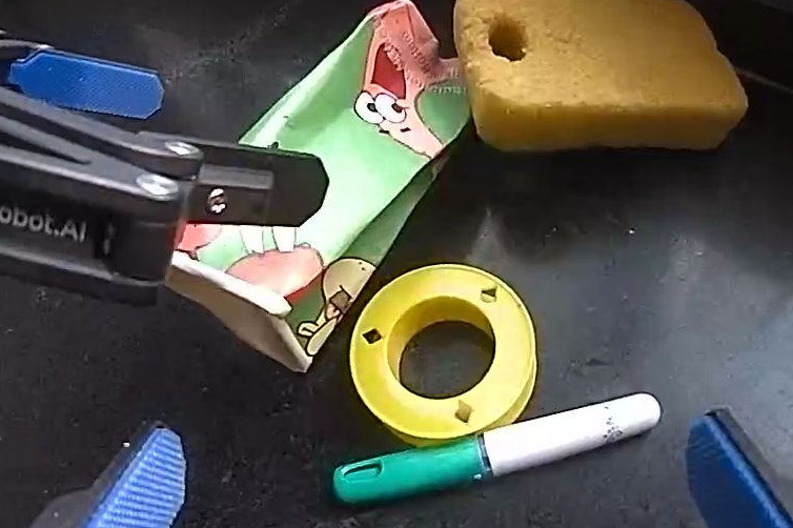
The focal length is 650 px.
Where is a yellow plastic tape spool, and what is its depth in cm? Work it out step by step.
Position in the image: (443, 292)
Endpoints: (353, 375), (532, 330)
Apparent span = sqrt((532 - 353)^2 + (375 - 330)^2) = 185 px
Actual span ≈ 5.7 cm
Distance from the camera = focal length * actual span / apparent span = 650 * 5.7 / 185 = 20.0 cm
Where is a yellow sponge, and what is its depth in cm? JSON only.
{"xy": [560, 64], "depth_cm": 20.4}
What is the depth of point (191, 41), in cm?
32.6
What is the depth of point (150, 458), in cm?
10.0
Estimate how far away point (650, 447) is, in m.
0.187
